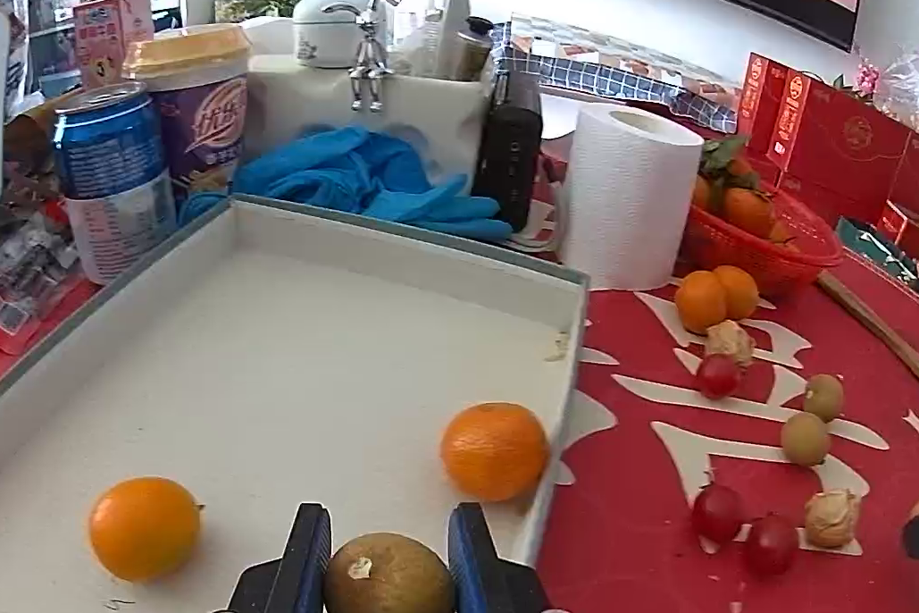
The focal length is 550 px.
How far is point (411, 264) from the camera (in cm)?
28.4
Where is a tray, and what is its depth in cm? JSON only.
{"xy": [288, 356], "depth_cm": 24.9}
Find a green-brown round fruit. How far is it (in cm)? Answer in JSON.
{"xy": [388, 590], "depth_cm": 9.6}
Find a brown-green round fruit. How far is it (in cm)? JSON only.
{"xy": [824, 399], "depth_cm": 21.8}
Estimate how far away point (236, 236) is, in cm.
30.9
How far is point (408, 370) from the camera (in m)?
0.245
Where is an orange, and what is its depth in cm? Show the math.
Pixel: (491, 444)
Opposite edges: (448, 474), (542, 427)
Apparent span = sqrt((542 - 448)^2 + (474 - 427)^2) = 105 px
Physical span: about 3.5 cm
Depth = focal length * physical span / apparent span = 550 * 3.5 / 105 = 18.3 cm
